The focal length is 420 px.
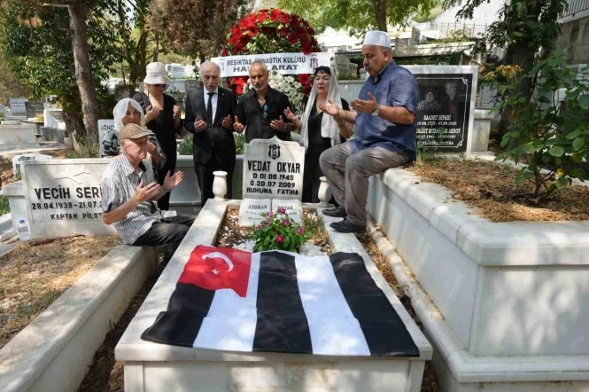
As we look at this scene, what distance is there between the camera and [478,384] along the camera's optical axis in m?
2.14

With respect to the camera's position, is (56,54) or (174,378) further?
(56,54)

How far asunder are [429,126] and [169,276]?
4.34 metres

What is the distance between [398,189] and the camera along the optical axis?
11.0ft

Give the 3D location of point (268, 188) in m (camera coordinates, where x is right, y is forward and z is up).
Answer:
(-0.29, 4.86, 0.09)

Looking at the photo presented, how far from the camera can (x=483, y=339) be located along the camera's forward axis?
85.0 inches

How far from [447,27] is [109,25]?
29.1 metres

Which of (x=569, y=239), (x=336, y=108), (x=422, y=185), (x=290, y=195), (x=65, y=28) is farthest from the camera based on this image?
(x=65, y=28)

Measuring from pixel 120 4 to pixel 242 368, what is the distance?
13272 mm

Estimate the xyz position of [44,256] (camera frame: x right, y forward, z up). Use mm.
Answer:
(-2207, 3773, -537)

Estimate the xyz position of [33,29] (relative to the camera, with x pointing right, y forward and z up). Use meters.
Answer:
(-6.85, 11.23, 4.36)

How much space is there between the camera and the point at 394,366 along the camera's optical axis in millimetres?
2145

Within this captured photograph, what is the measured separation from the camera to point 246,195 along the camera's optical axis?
4.88 meters

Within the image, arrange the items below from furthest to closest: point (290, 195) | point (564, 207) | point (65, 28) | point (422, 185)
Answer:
1. point (65, 28)
2. point (290, 195)
3. point (422, 185)
4. point (564, 207)

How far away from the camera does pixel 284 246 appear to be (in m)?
3.50

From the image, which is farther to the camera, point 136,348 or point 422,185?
point 422,185

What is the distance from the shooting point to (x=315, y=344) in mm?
2137

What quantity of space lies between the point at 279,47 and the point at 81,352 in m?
4.54

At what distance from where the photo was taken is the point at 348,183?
12.4 ft

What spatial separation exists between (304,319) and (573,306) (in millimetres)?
1380

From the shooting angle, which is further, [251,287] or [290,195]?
[290,195]

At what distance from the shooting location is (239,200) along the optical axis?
481cm

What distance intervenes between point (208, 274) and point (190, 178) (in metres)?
3.28
